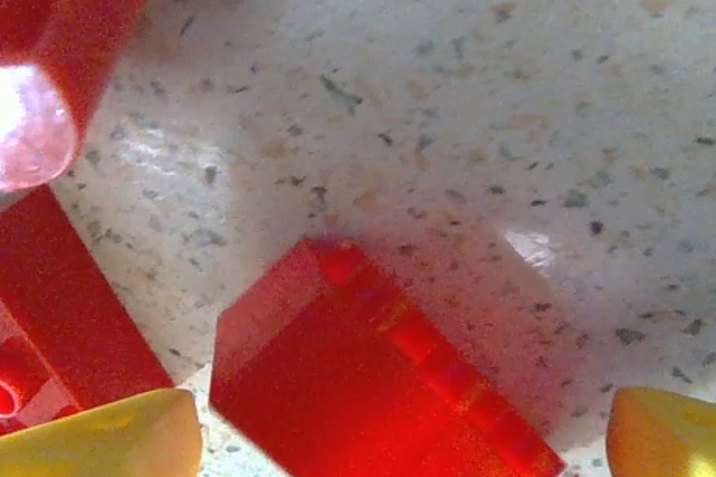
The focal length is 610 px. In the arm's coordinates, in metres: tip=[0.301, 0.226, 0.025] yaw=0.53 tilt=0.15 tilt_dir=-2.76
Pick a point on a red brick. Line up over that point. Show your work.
Red brick: pixel (360, 381)
Spot straight below the gripper: (401, 418)
Gap right in the picture ≈ -0.003 m
Gap up in the picture ≈ 0.016 m
Picture right, in the arm's axes = (cos(yaw), sin(yaw)) = (cos(0.53), sin(0.53)) = (0.863, 0.506)
Picture up, in the arm's axes = (-sin(yaw), cos(yaw)) = (-0.506, 0.863)
Move = gap right × picture right + gap up × picture up = -0.003 × (0.863, 0.506) + 0.016 × (-0.506, 0.863) = (-0.011, 0.012) m
Goal = tip + move = (0.301, 0.226) + (-0.011, 0.012) = (0.290, 0.238) m
Distance to move = √((-0.011)² + 0.012²) = 0.016 m
Lined up to begin with (within 0.02 m)? 0.016 < 0.02, so yes
